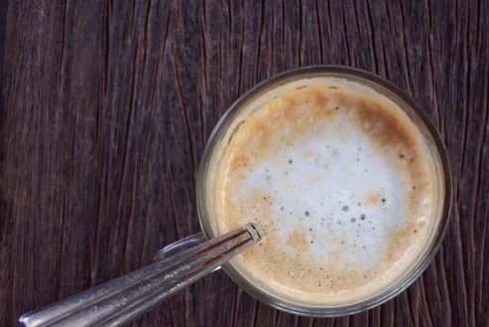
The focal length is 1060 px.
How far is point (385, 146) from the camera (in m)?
0.345
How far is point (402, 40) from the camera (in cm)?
36.3
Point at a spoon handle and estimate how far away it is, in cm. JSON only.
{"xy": [124, 299], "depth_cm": 29.5}
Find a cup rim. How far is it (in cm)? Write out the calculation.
Location: (424, 255)
Opposite edges: (267, 79), (390, 299)
Apparent size = √((390 - 267)² + (299 - 79)²) = 252 px
Real size ≈ 8.0 cm
Depth = focal length · real size / apparent size = 1060 · 8.0 / 252 = 33.7 cm
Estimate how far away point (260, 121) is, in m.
0.346
